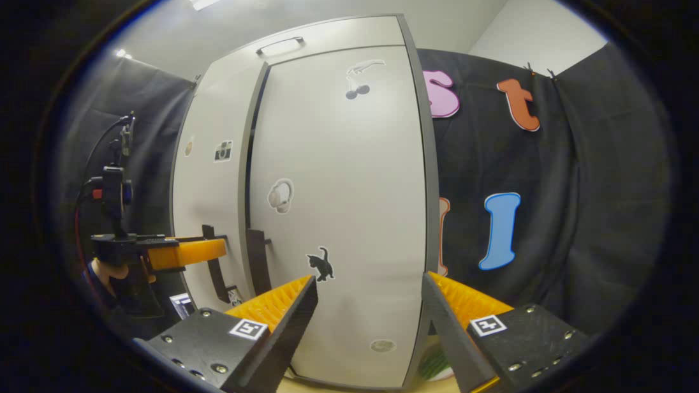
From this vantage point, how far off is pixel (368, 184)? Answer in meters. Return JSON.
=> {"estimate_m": 0.259}
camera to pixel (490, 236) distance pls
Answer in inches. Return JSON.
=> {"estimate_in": 22.1}
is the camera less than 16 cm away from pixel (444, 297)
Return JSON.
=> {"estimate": true}
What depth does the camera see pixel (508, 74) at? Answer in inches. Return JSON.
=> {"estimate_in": 20.5}
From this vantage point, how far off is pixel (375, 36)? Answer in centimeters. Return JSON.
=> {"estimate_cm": 26.7}
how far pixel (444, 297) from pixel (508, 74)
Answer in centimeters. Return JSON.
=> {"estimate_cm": 98.4}
